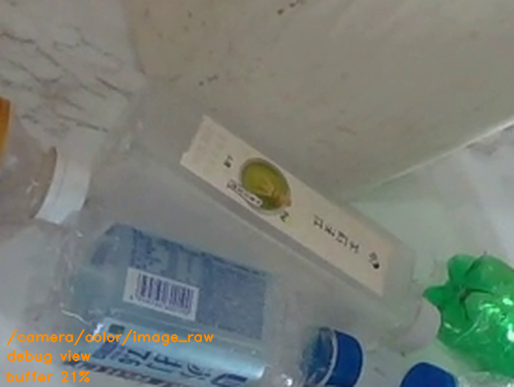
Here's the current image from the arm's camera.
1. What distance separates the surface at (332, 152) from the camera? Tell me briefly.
Approximately 38.0 cm.
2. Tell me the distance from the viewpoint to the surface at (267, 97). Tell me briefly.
I'd estimate 35.8 cm.
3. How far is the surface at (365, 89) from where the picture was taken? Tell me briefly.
Around 33.1 cm.
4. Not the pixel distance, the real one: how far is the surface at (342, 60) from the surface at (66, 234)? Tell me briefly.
Around 14.3 cm.
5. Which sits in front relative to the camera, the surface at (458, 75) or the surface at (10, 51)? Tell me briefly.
The surface at (458, 75), it seems.
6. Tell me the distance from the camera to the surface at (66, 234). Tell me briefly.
32.7 cm, roughly.
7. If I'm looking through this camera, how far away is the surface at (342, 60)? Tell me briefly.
The camera is 32.2 cm from the surface at (342, 60).
